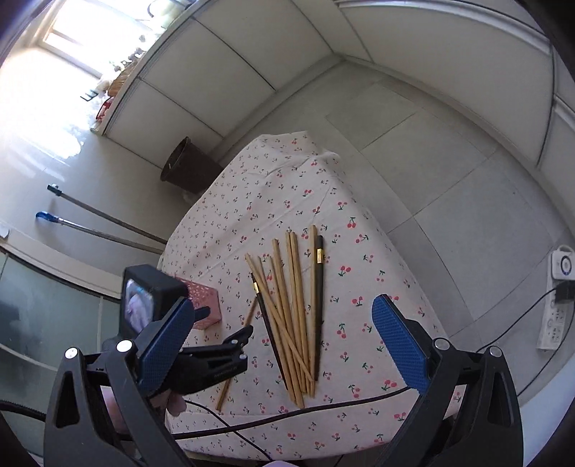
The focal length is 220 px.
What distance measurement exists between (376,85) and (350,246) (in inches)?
33.07

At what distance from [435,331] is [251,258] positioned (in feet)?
1.015

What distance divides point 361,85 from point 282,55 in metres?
0.439

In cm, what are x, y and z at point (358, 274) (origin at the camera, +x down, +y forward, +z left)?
(4.5, 25.9, -9.2)

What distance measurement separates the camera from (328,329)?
0.256 metres

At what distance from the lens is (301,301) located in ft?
0.959

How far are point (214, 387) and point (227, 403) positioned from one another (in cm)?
4.6

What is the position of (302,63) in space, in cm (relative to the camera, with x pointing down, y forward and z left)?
(-92.1, 90.7, -9.7)

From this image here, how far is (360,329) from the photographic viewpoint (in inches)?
9.09

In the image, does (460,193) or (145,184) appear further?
(145,184)

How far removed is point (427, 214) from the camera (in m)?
0.459

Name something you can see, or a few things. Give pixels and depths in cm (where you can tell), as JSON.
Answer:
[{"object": "black cable", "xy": [306, 410]}, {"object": "holder", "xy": [211, 298], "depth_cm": 39.5}, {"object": "power strip", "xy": [551, 332]}, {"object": "single chopstick", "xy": [225, 392], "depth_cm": 31.0}, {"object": "dark bin", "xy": [187, 165], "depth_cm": 95.1}]

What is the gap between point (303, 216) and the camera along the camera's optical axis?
34.9 cm

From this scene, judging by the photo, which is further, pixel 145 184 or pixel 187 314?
pixel 145 184

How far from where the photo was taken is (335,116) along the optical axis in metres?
0.790

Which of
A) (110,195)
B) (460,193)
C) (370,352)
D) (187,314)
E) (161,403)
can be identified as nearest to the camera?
(187,314)

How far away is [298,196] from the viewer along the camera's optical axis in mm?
373

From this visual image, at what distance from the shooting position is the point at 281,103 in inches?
42.87
